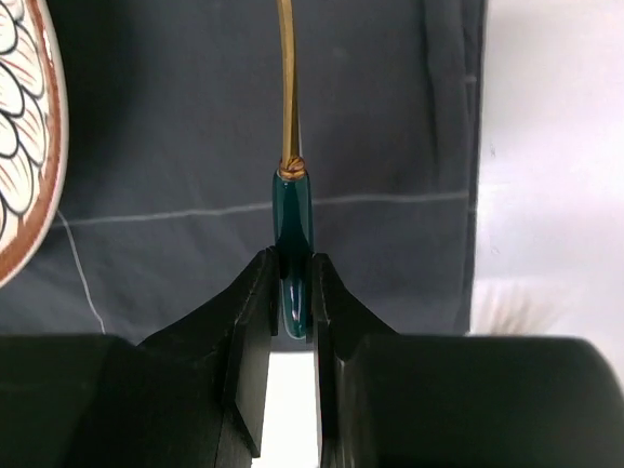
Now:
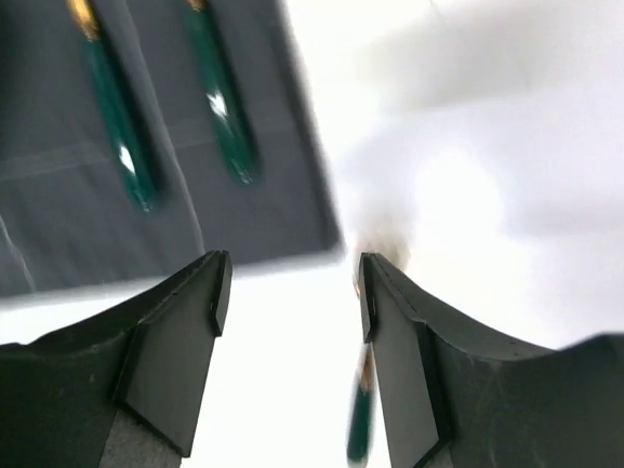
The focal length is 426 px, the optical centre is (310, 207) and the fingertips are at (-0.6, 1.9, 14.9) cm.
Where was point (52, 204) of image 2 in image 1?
[148, 265]
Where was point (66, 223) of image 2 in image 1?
[161, 285]
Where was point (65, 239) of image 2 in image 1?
[154, 300]
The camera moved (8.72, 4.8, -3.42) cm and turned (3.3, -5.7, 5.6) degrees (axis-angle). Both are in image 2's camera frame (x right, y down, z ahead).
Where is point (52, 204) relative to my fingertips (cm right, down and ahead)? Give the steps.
In image 1: (148, 265)
Lens distortion: small
Without the rotation = (148, 265) rotated by (-3.3, 5.7, -5.6) degrees = (201, 301)
Disparity in x = 201 - 52 = 149 px
Pixels from centre = 201 - 310 = -109 px
Depth = (focal length × move right - pixels from centre × move ahead) / disparity = (426 × 8.72 - (-109) × (-3.42)) / 149 = (3714.72 - 372.78) / 149 = 3341.94 / 149 = 22.4 cm
Right of the camera = (x - centre x) × depth / focal length = (52 - 310) × 22.4 / 426 = -13.6 cm
Down from the camera = (y - centre y) × depth / focal length = (204 - 207) × 22.4 / 426 = -0.2 cm
Offset = (right, down, depth) - fingertips = (-13.6, -0.2, 22.4) - (-0.6, 1.9, 14.9) = (-13.0, -2.1, 7.5) cm
Would closing now pinch that exact spot? no
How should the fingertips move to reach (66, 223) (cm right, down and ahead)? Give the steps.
In image 1: (161, 285)
Lens distortion: small
Without the rotation = (161, 285) rotated by (-3.3, 5.7, -5.6) degrees = (215, 320)
Disparity in x = 215 - 66 = 149 px
Pixels from centre = 215 - 310 = -95 px
Depth = (focal length × move right - pixels from centre × move ahead) / disparity = (426 × 8.72 - (-95) × (-3.42)) / 149 = (3714.72 - 324.9) / 149 = 3389.82 / 149 = 22.8 cm
Right of the camera = (x - centre x) × depth / focal length = (66 - 310) × 22.8 / 426 = -13.1 cm
Down from the camera = (y - centre y) × depth / focal length = (223 - 207) × 22.8 / 426 = 0.9 cm
Offset = (right, down, depth) - fingertips = (-13.1, 0.9, 22.8) - (-0.6, 1.9, 14.9) = (-12.5, -1.0, 7.9) cm
Would closing now pinch that exact spot? no
